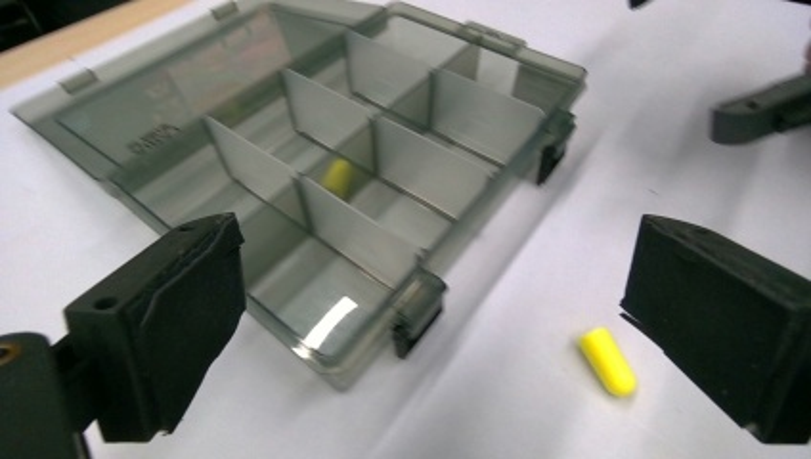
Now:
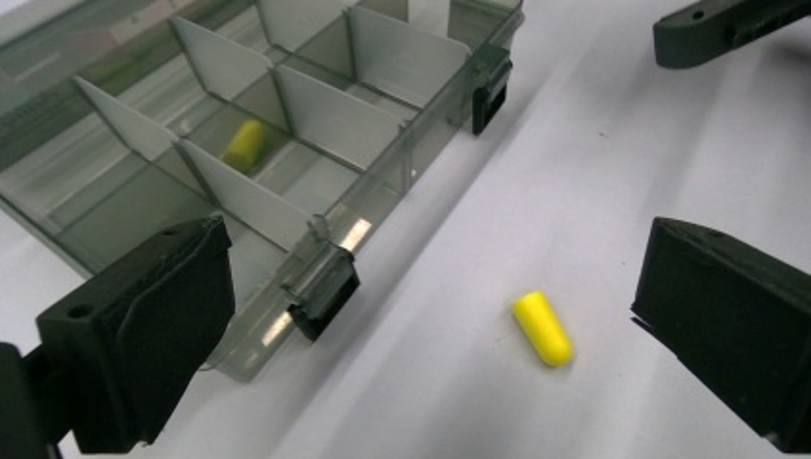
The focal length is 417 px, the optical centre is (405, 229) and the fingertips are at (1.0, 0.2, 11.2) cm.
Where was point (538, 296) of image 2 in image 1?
[603, 332]
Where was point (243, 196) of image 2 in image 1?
[350, 228]
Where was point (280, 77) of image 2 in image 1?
[377, 126]
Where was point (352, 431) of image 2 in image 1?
[439, 441]
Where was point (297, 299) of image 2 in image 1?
[402, 321]
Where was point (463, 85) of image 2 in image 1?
[536, 143]
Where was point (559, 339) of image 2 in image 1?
[623, 372]
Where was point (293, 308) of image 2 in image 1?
[398, 329]
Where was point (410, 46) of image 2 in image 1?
[486, 106]
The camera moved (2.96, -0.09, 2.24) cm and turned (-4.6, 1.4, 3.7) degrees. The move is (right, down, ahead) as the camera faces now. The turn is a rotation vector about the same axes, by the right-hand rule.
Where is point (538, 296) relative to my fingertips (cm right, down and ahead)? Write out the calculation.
In image 1: (603, 332)
Lens distortion: small
Corrected for the turn = (603, 332) rotated by (4.6, -1.4, -3.7) degrees = (593, 284)
Disparity in x = 593 - 538 = 55 px
Pixels from centre = 593 - 405 = 188 px
Depth = (focal length * move right - pixels from centre * move ahead) / disparity = (417 * 2.96 - 188 * 2.24) / 55 = (1234.32 - 421.12) / 55 = 813.2 / 55 = 14.8 cm
Right of the camera = (x - centre x) * depth / focal length = (538 - 405) * 14.8 / 417 = 4.7 cm
Down from the camera = (y - centre y) * depth / focal length = (296 - 229) * 14.8 / 417 = 2.4 cm
From the fingertips = (right, down, depth) - fingertips = (4.7, 2.4, 14.8) - (1.0, 0.2, 11.2) = (3.7, 2.2, 3.6) cm
Between the fingers? no
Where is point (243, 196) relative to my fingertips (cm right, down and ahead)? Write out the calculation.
In image 1: (350, 228)
Lens distortion: small
Corrected for the turn = (350, 228) rotated by (4.6, -1.4, -3.7) degrees = (338, 198)
Disparity in x = 338 - 243 = 95 px
Pixels from centre = 338 - 405 = -67 px
Depth = (focal length * move right - pixels from centre * move ahead) / disparity = (417 * 2.96 - (-67) * 2.24) / 95 = (1234.32 - (-150.08)) / 95 = 1384.4 / 95 = 14.6 cm
Right of the camera = (x - centre x) * depth / focal length = (243 - 405) * 14.6 / 417 = -5.7 cm
Down from the camera = (y - centre y) * depth / focal length = (196 - 229) * 14.6 / 417 = -1.2 cm
From the fingertips = (right, down, depth) - fingertips = (-5.7, -1.2, 14.6) - (1.0, 0.2, 11.2) = (-6.7, -1.4, 3.4) cm
Between the fingers? no
